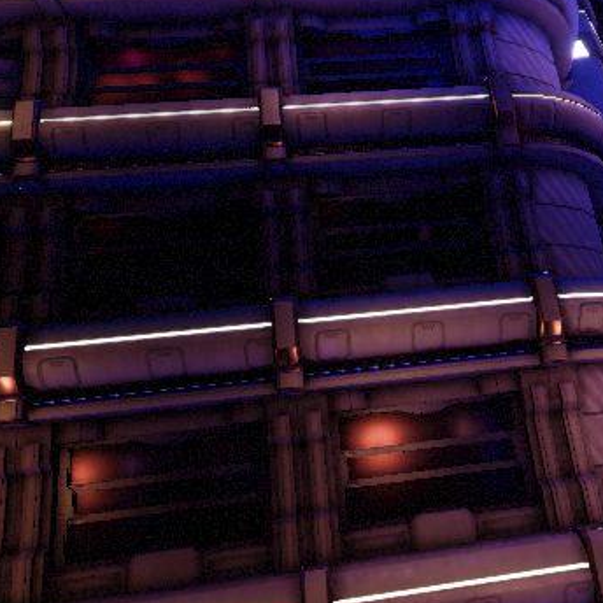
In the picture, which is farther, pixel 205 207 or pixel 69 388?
pixel 205 207

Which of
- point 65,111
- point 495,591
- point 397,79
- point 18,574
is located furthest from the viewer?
point 397,79

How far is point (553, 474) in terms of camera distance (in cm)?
1017

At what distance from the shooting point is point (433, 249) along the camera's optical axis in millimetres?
12082

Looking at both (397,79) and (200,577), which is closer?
(200,577)

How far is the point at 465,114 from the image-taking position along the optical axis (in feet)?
38.2

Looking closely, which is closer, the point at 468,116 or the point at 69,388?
the point at 69,388

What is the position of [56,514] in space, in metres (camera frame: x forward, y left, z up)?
(11.02, 4.27, -3.80)

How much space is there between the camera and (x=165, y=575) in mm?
10323

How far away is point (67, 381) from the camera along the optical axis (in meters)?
10.7

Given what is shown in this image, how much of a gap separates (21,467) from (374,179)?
8794 mm

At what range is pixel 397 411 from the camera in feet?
36.4

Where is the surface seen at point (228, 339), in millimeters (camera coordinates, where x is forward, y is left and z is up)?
(10504, 1228, -661)

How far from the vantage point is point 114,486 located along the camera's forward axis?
11123mm

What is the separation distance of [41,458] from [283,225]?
6227mm

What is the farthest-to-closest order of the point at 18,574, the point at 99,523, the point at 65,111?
the point at 65,111 → the point at 99,523 → the point at 18,574

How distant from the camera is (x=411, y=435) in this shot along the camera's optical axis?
11.0 m

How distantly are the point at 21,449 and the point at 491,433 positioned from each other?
8.72 metres

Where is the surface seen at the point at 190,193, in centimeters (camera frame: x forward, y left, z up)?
(1271, 233, 239)

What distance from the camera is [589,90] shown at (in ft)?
72.2

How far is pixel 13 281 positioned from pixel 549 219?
37.0 feet

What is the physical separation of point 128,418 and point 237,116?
6.38 metres

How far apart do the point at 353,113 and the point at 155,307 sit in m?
5.71
